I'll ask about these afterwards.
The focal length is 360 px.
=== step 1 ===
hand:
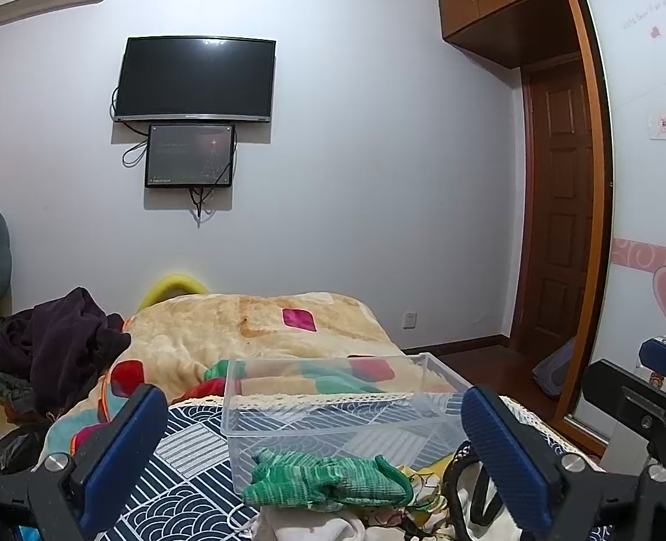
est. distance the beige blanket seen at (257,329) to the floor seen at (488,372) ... 1.6 m
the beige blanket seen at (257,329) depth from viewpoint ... 0.8 m
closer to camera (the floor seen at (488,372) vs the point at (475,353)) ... the floor seen at (488,372)
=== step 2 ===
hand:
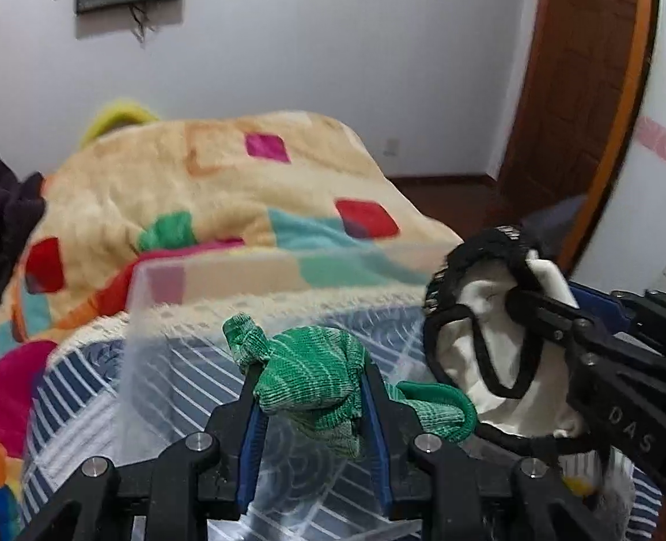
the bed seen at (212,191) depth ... 0.5 m
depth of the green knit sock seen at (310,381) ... 0.1 m
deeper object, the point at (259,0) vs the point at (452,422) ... the point at (259,0)
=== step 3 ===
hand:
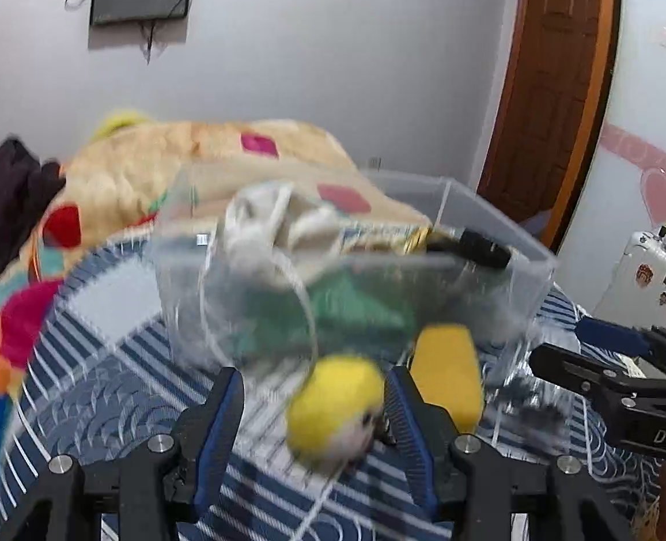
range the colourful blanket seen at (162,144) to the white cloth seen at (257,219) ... 0.6 m
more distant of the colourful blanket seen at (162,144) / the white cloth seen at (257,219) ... the colourful blanket
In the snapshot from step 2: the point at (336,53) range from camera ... 1.3 m
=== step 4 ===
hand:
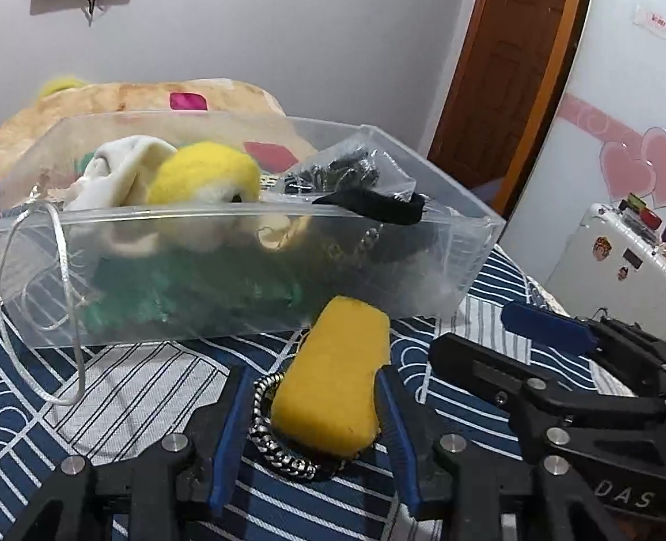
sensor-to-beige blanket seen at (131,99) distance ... 0.6 m
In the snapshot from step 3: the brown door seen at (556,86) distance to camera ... 1.5 m
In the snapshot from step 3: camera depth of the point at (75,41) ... 0.9 m
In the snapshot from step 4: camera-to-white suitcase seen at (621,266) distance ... 0.6 m
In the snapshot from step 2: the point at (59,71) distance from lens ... 0.9 m
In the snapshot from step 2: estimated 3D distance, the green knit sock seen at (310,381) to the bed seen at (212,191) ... 0.5 m
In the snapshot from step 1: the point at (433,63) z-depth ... 1.8 m
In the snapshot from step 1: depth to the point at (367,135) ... 1.8 m
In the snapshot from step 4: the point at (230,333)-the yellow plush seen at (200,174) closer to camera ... the yellow plush seen at (200,174)
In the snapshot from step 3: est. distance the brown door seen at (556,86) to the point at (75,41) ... 2.3 m
